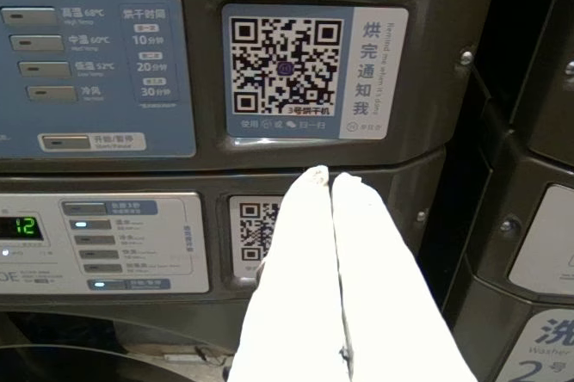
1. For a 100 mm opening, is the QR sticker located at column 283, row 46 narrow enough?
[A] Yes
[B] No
A
